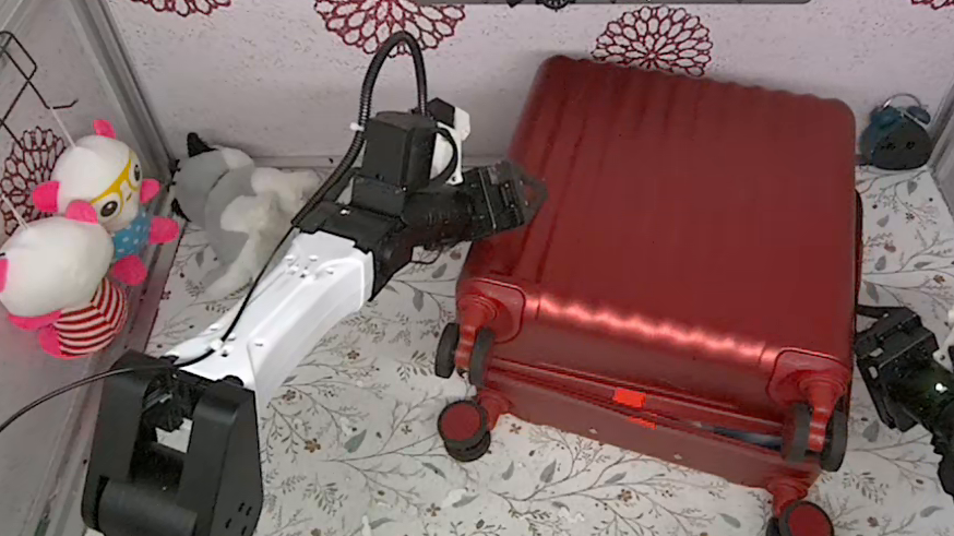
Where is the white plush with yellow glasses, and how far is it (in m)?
(96, 179), 0.952 m
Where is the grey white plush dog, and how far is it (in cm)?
(219, 190), 107.6 cm
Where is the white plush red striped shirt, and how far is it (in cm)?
(49, 274), 86.7 cm
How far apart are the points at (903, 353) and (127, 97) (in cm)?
103.0
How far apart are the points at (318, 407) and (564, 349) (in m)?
0.354
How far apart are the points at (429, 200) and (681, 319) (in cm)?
27.1
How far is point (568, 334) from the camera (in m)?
0.796
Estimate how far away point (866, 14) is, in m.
1.098
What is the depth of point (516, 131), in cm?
95.4
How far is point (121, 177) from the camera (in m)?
0.962
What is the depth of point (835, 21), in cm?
110.8
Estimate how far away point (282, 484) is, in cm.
91.7
